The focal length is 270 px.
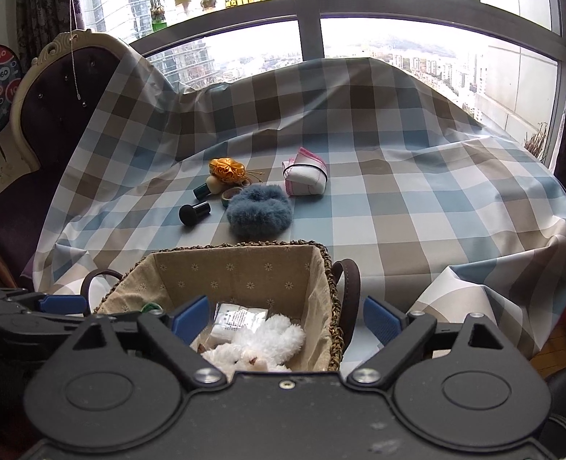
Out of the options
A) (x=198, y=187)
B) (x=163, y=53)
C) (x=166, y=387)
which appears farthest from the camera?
(x=163, y=53)

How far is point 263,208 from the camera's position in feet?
1.271

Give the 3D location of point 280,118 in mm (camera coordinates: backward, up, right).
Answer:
(-654, 285, -7)

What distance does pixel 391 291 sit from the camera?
30.6cm

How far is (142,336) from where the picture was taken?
7.8cm

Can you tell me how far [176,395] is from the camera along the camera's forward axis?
0.154ft

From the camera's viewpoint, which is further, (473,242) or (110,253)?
(110,253)

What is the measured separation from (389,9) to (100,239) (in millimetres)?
1011

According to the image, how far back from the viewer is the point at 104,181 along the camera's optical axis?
24.94 inches

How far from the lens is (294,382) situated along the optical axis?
5.5cm

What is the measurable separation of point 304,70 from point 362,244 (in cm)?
50.0

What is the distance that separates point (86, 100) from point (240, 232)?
27.33 inches

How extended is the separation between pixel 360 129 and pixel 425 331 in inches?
24.71

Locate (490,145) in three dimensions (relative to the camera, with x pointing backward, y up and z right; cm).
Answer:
(-46.9, 19.6, 47.7)

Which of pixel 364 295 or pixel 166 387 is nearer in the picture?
pixel 166 387

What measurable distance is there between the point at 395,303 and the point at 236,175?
1.188ft

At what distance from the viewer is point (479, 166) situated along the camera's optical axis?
435 millimetres

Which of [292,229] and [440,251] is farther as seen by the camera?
[292,229]

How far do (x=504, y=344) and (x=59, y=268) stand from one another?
1.954 ft

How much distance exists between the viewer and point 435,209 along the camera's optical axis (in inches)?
15.68

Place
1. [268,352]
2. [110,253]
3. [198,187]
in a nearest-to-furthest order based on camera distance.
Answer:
[268,352], [110,253], [198,187]

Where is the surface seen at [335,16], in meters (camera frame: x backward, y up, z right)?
(-0.641, 0.666, 0.159)

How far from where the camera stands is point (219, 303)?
0.318 m
